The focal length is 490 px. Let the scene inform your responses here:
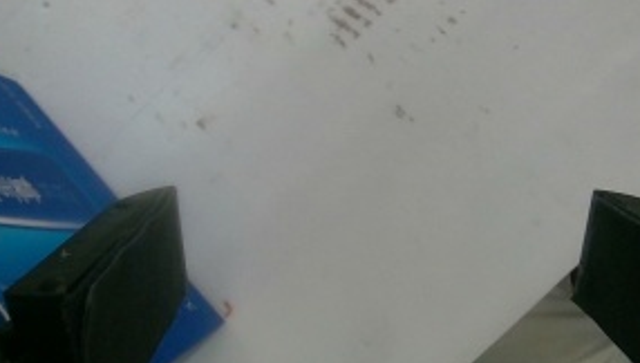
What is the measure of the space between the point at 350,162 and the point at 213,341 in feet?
0.54

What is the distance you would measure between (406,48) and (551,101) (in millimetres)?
109

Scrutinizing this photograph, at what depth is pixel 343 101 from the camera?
352 mm

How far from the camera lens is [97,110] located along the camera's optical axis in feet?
1.22

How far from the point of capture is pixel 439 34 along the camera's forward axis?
0.35 meters

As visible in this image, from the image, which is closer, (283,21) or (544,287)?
(544,287)

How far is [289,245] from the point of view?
0.35 m

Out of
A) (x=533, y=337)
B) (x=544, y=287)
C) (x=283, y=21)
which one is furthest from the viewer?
(x=533, y=337)

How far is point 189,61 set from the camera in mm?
366

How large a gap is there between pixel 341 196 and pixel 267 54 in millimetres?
117

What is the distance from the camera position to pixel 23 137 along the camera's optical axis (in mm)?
315

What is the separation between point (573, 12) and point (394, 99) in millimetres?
140

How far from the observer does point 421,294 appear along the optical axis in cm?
34.0

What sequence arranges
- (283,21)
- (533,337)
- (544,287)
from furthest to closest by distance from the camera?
(533,337) → (283,21) → (544,287)

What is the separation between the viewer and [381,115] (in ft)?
1.15

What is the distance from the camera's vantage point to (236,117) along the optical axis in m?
0.36

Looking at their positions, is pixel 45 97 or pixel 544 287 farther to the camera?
pixel 45 97

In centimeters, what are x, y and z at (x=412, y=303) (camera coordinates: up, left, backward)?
(-8.7, -6.6, -34.1)

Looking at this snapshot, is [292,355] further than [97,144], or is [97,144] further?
[97,144]

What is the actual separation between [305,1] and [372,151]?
0.395 feet

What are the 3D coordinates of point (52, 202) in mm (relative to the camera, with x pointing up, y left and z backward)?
(-12, 153, -281)

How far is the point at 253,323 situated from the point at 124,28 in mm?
241

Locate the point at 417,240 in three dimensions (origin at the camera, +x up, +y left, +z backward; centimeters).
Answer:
(-4.2, -6.9, -34.2)
